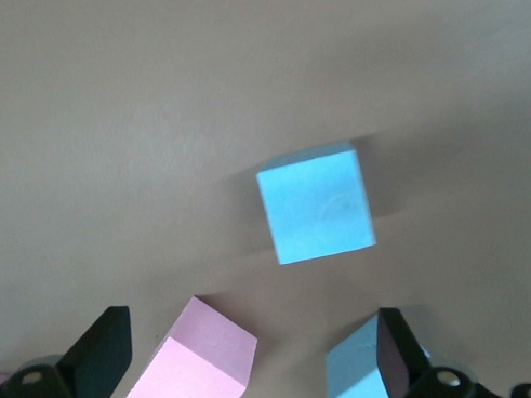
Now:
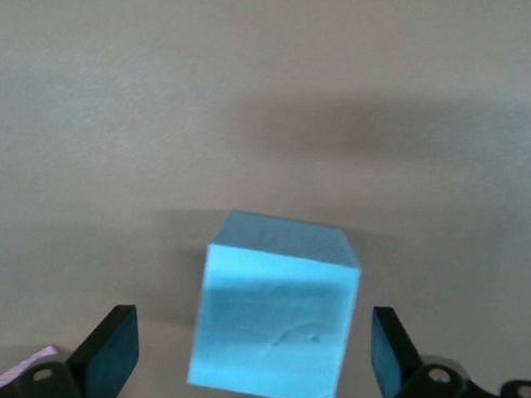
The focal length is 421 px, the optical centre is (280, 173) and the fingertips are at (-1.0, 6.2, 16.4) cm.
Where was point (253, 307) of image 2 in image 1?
[299, 202]
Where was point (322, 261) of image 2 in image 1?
[329, 155]
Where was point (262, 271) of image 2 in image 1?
[294, 176]
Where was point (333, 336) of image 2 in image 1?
[357, 199]
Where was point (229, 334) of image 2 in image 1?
[292, 224]
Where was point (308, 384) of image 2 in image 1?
[354, 236]
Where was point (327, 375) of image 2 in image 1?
[363, 225]
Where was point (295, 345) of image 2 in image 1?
[335, 214]
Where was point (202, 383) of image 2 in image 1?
[289, 261]
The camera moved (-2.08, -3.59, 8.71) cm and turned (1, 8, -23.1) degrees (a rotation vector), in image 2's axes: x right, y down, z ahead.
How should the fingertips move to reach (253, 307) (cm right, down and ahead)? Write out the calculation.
Match in image 1: (299, 202)
Lens distortion: small
Without the rotation = (299, 202) rotated by (-1, -8, 23.1) degrees = (227, 203)
Disparity in y = 203 - 307 = -104 px
Pixels from centre = 203 - 173 = 30 px
Depth = (focal length × move down - pixels from centre × move ahead) / disparity = (421 × (-3.59) - 30 × 8.71) / (-104) = (-1511.39 - 261.3) / (-104) = -1772.69 / (-104) = 17.0 cm
Right of the camera = (x - centre x) × depth / focal length = (253 - 280) × 17.0 / 421 = -1.1 cm
Down from the camera = (y - centre y) × depth / focal length = (307 - 173) × 17.0 / 421 = 5.4 cm
Offset = (right, down, depth) - fingertips = (-1.1, 5.4, 17.0) - (-1.0, 6.2, 16.4) = (-0.1, -0.8, 0.6) cm
Between the fingers? maybe
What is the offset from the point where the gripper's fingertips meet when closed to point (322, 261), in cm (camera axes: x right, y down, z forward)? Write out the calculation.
Match in image 1: (329, 155)
Lens distortion: small
Without the rotation = (329, 155) rotated by (-1, -8, 23.1) degrees = (273, 171)
Disparity in y = 171 - 261 = -90 px
Pixels from centre = 171 - 173 = -2 px
Depth = (focal length × move down - pixels from centre × move ahead) / disparity = (421 × (-3.59) - (-2) × 8.71) / (-90) = (-1511.39 - (-17.42)) / (-90) = -1493.97 / (-90) = 16.6 cm
Right of the camera = (x - centre x) × depth / focal length = (322 - 280) × 16.6 / 421 = 1.7 cm
Down from the camera = (y - centre y) × depth / focal length = (261 - 173) × 16.6 / 421 = 3.5 cm
Offset = (right, down, depth) - fingertips = (1.7, 3.5, 16.6) - (-1.0, 6.2, 16.4) = (2.7, -2.7, 0.2) cm
Between the fingers? no
